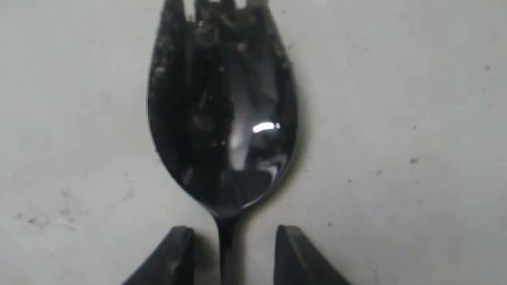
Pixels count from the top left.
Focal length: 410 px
Question: How far to the side of the end effector does the spoon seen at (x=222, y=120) lie?
Answer: left by 3 millimeters

Question: Going by the picture from the wrist, should the gripper shift up or shift down to point at the spoon?
Answer: up

